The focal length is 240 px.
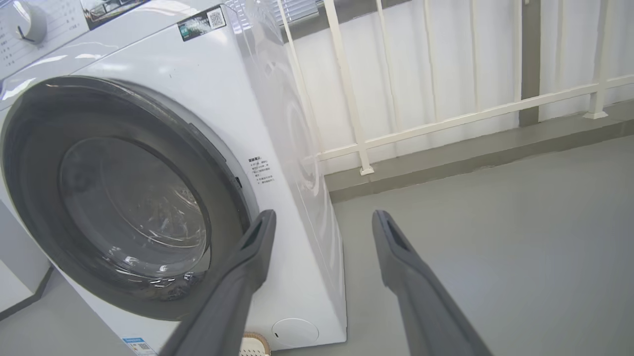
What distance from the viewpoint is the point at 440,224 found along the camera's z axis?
84.8 cm

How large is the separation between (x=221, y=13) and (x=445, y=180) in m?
1.079

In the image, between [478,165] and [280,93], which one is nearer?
[280,93]

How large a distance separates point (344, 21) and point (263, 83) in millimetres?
833

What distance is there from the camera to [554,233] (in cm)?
66.6

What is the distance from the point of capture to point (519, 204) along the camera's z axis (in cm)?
81.5

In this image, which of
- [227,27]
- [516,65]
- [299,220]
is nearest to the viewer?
[227,27]

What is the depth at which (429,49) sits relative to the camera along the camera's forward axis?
1033 millimetres

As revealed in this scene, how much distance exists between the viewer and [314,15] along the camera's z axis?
0.907m

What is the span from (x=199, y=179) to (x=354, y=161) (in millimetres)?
1002

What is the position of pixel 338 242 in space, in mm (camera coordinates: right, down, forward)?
(68, 204, 767)

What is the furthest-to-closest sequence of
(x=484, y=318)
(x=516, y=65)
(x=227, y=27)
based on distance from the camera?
(x=516, y=65), (x=484, y=318), (x=227, y=27)

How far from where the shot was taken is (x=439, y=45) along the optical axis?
103.6cm

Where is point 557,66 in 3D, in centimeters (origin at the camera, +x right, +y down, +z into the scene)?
(100.9, -46.6, 97.5)

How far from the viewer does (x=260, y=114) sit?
358 millimetres

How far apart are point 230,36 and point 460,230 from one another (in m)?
0.832

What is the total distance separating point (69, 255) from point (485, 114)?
1491 millimetres

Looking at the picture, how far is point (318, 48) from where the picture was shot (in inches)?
41.84

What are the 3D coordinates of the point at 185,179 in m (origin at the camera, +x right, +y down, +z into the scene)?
(-0.199, 0.004, 0.372)

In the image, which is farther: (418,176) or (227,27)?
(418,176)

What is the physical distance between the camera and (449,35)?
1018 millimetres

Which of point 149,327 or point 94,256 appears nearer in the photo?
point 94,256

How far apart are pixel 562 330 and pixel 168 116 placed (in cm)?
79.1
